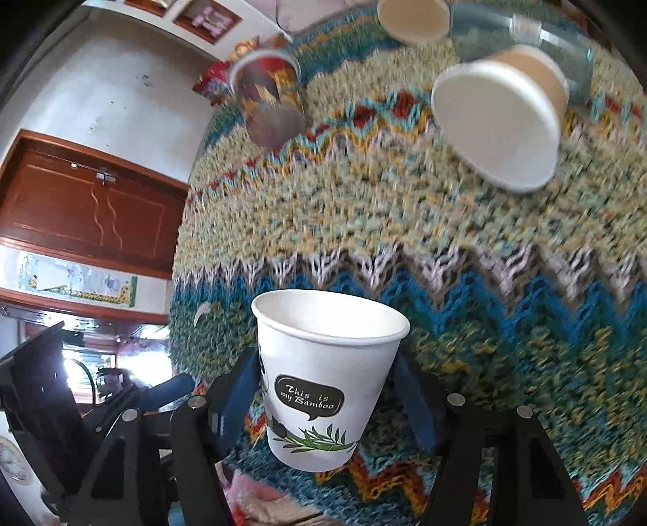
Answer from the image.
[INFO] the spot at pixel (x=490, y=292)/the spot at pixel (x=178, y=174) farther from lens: The spot at pixel (x=178, y=174)
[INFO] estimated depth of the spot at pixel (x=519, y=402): 96 millimetres
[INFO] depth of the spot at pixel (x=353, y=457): 149 millimetres
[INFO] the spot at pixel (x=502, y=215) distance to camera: 117 millimetres
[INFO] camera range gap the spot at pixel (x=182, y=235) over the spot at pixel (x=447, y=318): 234 millimetres
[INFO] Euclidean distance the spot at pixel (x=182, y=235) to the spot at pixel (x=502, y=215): 431 millimetres
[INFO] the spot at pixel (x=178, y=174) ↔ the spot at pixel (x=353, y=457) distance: 2838 millimetres
